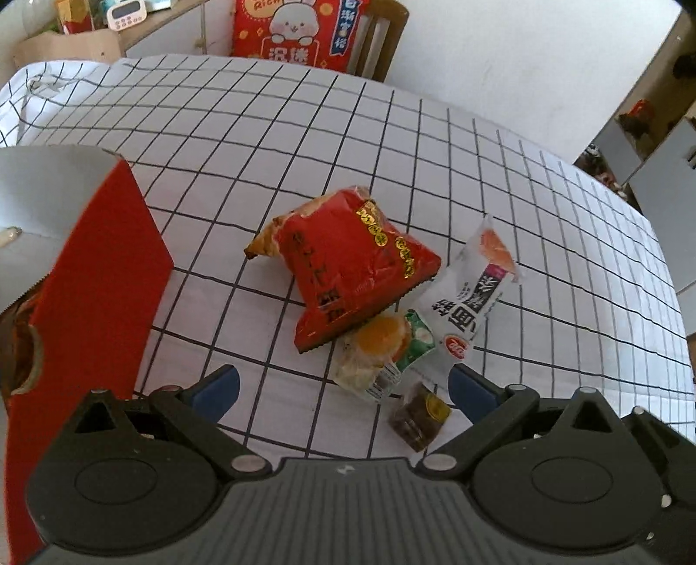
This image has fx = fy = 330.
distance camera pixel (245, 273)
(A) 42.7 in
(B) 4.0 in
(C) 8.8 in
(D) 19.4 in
(C) 8.8 in
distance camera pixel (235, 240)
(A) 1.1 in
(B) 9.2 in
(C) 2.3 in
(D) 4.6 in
(B) 9.2 in
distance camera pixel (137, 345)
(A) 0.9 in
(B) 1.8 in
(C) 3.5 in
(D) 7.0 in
(D) 7.0 in
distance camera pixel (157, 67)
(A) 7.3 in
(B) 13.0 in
(B) 13.0 in
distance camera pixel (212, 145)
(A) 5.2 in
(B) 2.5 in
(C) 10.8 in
(C) 10.8 in
